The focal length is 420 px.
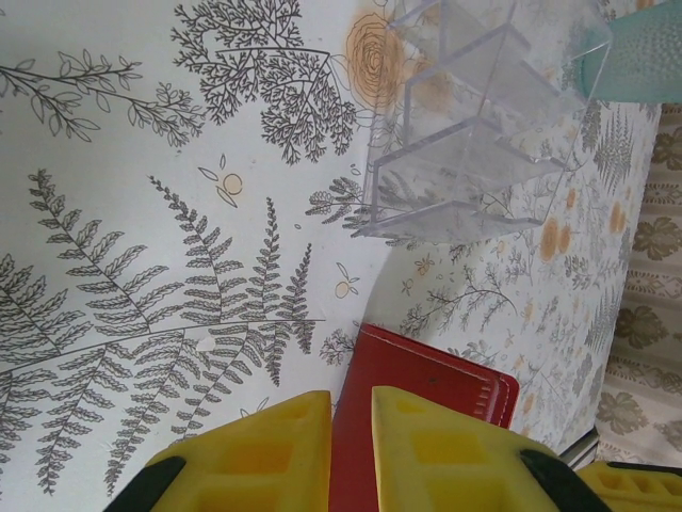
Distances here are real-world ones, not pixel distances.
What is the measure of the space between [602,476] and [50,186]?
0.228 m

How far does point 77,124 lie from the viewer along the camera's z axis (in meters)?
0.111

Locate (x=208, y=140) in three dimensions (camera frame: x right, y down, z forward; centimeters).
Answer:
(-4.5, -3.9, 13.8)

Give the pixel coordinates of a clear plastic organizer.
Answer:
(469,139)

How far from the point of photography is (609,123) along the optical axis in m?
0.438

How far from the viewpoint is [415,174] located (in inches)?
8.47

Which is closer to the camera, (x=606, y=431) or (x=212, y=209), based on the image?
(x=212, y=209)

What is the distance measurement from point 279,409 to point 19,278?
0.081 metres

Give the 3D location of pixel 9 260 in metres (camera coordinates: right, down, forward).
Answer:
(-0.087, 0.001, 0.106)

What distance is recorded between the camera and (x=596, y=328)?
54.4 cm

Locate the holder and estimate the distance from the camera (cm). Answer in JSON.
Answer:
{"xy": [437, 368], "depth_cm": 17.0}

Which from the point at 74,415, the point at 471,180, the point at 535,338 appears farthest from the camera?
the point at 535,338

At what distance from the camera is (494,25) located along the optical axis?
0.247m

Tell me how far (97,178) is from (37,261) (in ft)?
0.090

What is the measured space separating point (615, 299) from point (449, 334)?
17.81 inches

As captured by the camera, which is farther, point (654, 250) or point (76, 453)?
point (654, 250)

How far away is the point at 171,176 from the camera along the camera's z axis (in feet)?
0.430

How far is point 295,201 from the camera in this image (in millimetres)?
167

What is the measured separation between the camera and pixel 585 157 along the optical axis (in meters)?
0.404
